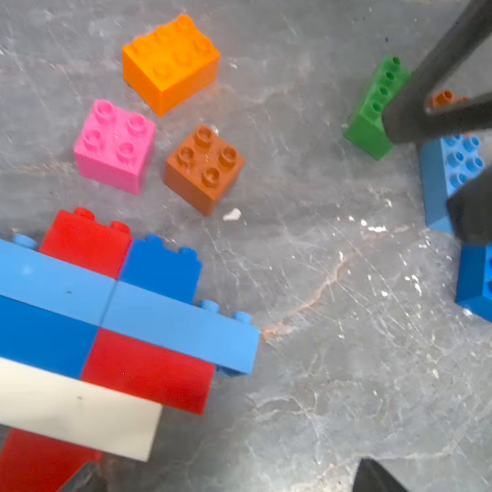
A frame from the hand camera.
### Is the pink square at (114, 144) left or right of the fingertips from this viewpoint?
left

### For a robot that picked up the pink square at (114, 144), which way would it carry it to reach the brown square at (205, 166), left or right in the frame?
right

